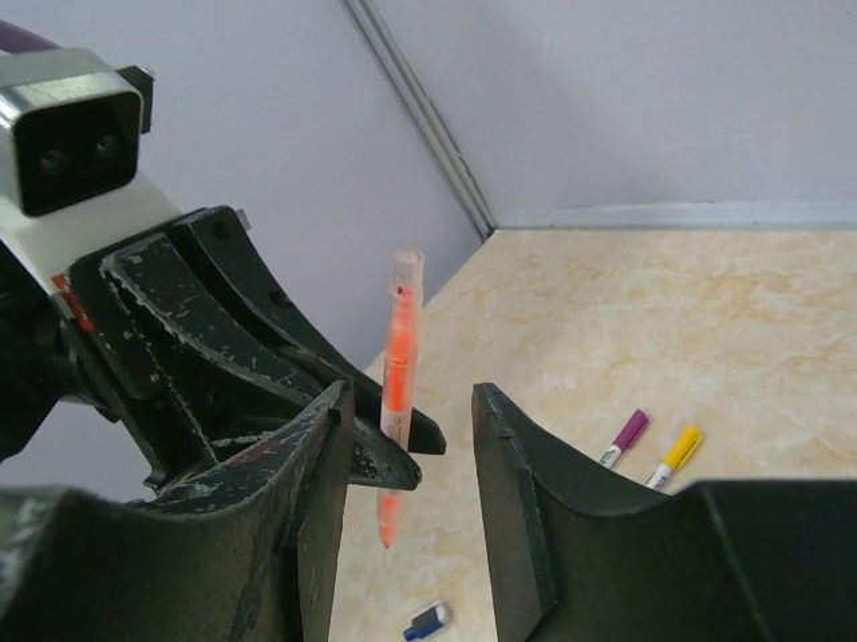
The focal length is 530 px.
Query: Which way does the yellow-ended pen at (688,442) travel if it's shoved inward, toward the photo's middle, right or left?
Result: left
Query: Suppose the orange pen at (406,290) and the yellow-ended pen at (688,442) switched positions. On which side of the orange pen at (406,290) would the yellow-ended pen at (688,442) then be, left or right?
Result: left
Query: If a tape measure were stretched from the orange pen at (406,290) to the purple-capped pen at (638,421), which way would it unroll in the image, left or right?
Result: right
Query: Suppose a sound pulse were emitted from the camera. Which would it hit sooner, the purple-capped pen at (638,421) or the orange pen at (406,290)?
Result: the orange pen
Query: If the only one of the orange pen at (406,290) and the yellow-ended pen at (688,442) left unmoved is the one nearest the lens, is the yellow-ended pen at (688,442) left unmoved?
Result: no
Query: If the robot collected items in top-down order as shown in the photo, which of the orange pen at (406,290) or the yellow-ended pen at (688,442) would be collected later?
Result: the yellow-ended pen
